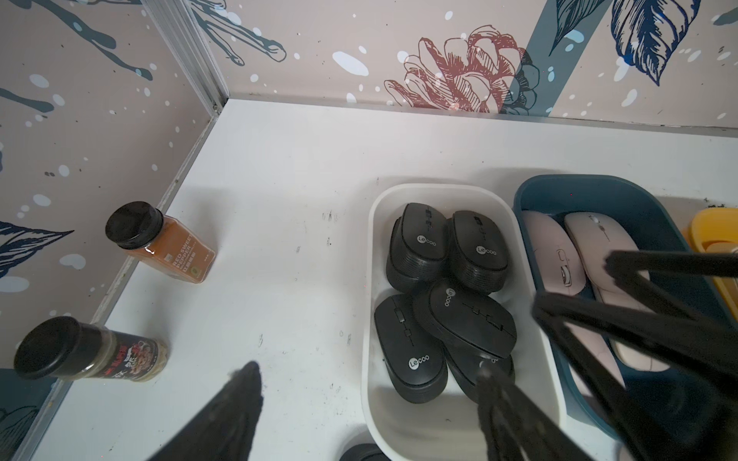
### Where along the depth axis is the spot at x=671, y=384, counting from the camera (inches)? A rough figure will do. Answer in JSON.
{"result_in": 10}

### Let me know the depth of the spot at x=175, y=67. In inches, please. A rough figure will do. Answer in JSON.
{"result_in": 17}

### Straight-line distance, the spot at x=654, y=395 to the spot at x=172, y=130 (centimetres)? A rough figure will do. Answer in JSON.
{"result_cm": 72}

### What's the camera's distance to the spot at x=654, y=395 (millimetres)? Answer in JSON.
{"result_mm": 256}

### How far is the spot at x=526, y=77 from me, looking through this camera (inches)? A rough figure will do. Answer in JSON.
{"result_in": 17}

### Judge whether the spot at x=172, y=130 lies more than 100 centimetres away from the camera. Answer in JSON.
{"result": false}

